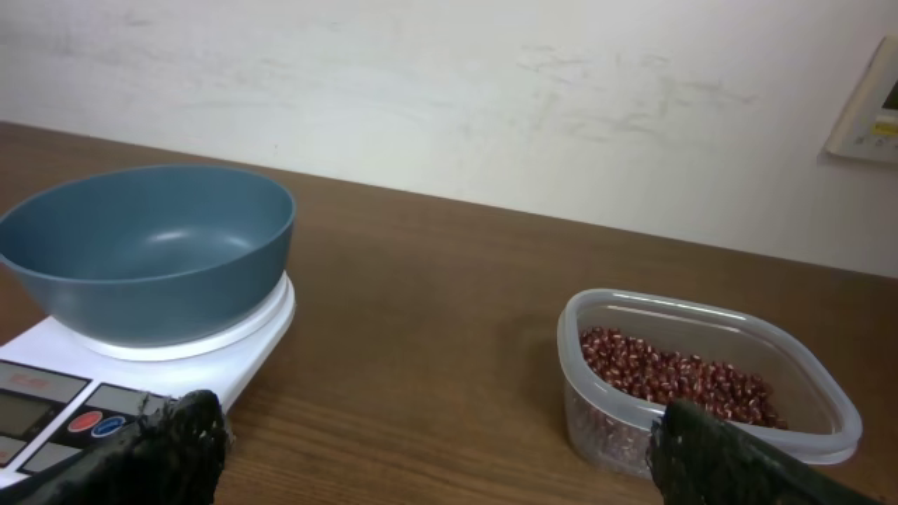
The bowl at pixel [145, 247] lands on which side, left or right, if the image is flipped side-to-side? right
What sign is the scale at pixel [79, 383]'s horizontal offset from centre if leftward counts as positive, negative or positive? positive
